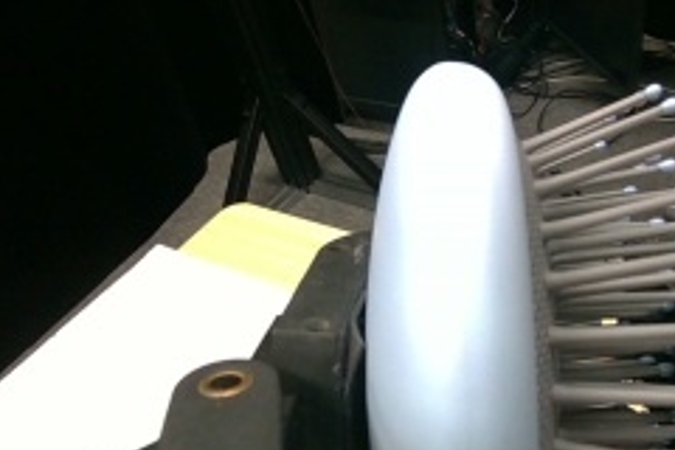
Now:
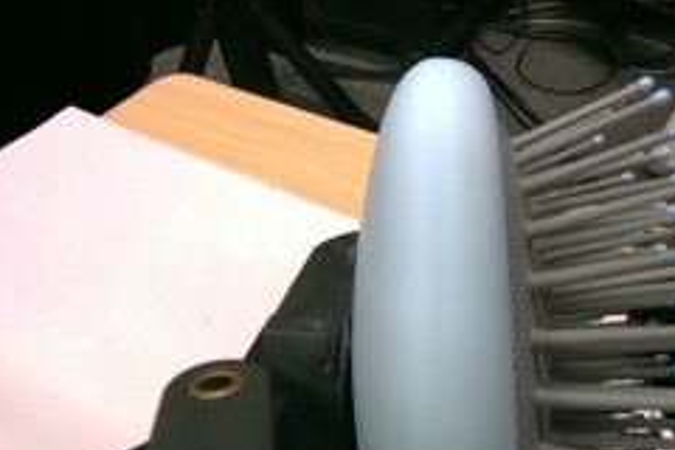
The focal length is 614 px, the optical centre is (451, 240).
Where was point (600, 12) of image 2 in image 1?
[612, 68]
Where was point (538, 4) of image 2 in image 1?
[554, 63]
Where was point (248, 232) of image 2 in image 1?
hidden
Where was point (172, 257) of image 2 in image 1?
hidden
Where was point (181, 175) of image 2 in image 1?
[247, 299]
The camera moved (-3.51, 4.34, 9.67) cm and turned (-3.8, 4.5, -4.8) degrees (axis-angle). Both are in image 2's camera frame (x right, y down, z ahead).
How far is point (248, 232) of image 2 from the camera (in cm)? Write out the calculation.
Same point in image 1: hidden, so can't triangulate
Depth by eye ≈ 36.8 cm
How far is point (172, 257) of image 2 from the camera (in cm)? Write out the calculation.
Same point in image 1: hidden, so can't triangulate
Depth by eye ≈ 35.7 cm
